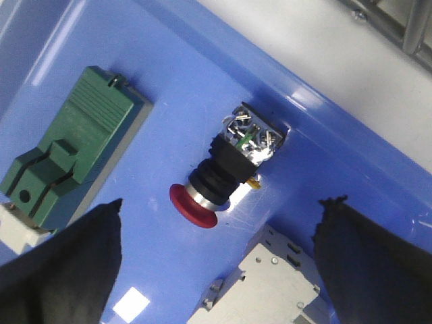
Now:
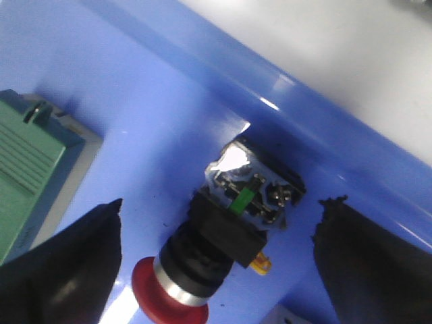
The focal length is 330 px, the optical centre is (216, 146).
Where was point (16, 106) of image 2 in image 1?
[102, 75]
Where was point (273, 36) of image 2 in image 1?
[272, 39]
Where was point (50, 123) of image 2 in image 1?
[123, 89]
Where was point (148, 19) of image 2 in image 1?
[193, 24]
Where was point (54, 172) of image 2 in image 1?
[124, 119]
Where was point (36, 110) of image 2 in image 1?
[115, 80]
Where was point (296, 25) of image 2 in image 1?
[288, 33]
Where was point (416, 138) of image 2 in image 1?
[364, 111]
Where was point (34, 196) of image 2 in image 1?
[110, 135]
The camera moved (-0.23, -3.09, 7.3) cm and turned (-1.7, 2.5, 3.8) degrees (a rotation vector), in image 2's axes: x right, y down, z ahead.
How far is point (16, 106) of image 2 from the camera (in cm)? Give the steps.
Same point in image 1: (102, 75)
Lens distortion: small
Corrected for the turn = (102, 75) rotated by (1.7, -2.5, -3.8) degrees = (80, 72)
Shift in x = 80 − 16 = 64 px
Pixels from centre = 80 − 216 = -136 px
Depth = (focal length × move right − pixels from centre × move ahead) / shift = (330 × (-0.23) − (-136) × 7.3) / 64 = (-75.9 − (-992.8)) / 64 = 916.9 / 64 = 14.3 cm
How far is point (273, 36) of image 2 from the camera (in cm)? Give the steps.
Same point in image 1: (272, 39)
Lens distortion: small
Corrected for the turn = (272, 39) rotated by (1.7, -2.5, -3.8) degrees = (250, 26)
Shift in x = 250 − 273 = -23 px
Pixels from centre = 250 − 216 = 34 px
Depth = (focal length × move right − pixels from centre × move ahead) / shift = (330 × (-0.23) − 34 × 7.3) / (-23) = (-75.9 − 248.2) / (-23) = -324.1 / (-23) = 14.1 cm
